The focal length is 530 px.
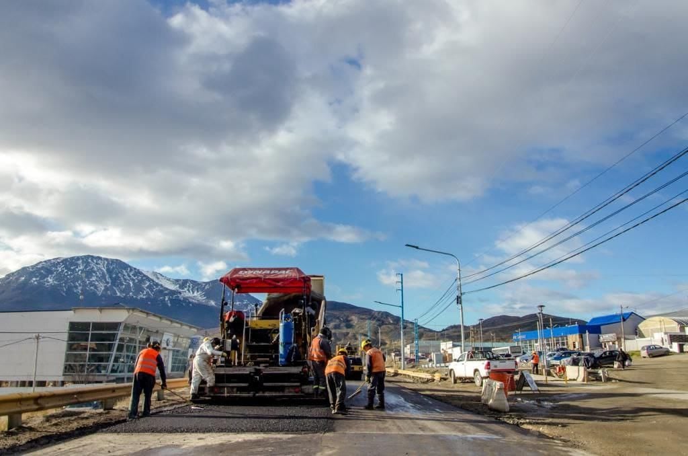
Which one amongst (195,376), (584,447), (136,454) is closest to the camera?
(136,454)

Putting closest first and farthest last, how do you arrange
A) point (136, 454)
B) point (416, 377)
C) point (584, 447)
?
point (136, 454) → point (584, 447) → point (416, 377)

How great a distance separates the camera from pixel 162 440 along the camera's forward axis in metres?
7.66

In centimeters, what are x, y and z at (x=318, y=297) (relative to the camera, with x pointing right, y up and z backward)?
(-75, -207, -1581)

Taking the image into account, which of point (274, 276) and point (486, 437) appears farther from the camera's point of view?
point (274, 276)

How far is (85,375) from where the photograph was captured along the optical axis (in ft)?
113

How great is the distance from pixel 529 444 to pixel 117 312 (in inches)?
1237

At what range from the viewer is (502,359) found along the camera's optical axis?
69.7ft

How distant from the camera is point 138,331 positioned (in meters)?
37.1

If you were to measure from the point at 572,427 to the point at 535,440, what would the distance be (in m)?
2.04

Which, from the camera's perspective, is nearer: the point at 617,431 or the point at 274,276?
the point at 617,431

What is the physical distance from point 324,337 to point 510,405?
5.53 metres

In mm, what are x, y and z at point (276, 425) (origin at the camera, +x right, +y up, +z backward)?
(-1138, -3325, -8945)

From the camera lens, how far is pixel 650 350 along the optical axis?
47.3m

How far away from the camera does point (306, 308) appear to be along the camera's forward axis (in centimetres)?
1352

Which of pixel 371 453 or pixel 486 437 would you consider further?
pixel 486 437

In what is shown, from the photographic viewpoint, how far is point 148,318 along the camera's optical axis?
36.6m

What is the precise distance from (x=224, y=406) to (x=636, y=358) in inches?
1905

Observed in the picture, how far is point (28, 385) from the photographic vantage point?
35.3 meters

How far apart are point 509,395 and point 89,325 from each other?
2842cm

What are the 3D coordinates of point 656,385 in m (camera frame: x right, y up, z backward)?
(11.92, -6.00, -20.22)

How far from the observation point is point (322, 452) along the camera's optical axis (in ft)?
22.4

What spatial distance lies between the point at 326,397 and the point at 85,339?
28117 millimetres
